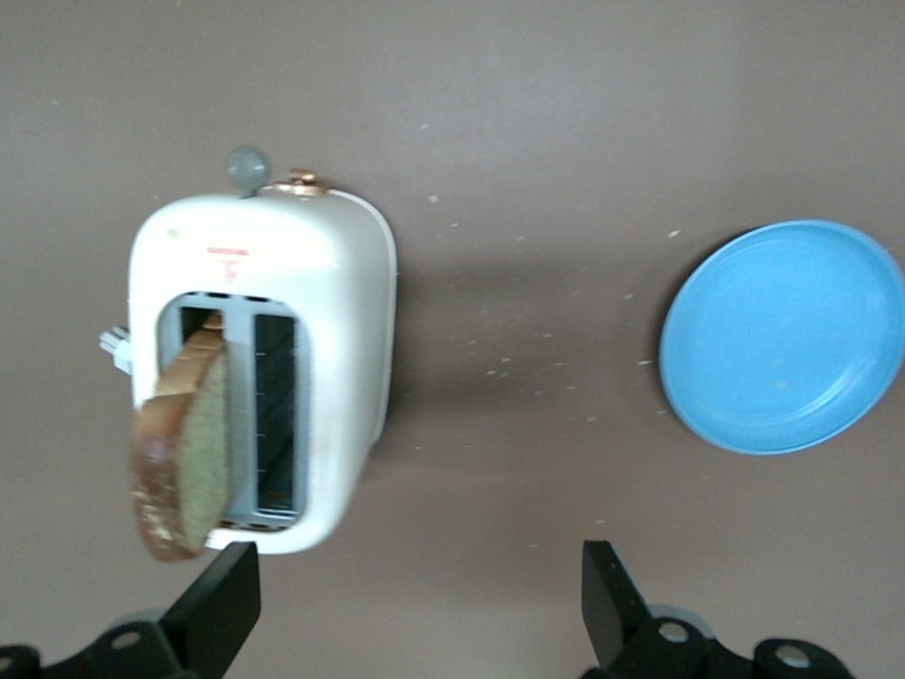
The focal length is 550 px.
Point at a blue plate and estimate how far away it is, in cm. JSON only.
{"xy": [784, 338], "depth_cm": 46.4}
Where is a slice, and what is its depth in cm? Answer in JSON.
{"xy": [180, 437], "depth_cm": 25.8}
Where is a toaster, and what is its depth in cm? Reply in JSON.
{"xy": [290, 258], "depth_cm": 29.4}
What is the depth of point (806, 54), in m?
0.408
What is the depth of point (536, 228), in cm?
44.7
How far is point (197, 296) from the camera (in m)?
0.303
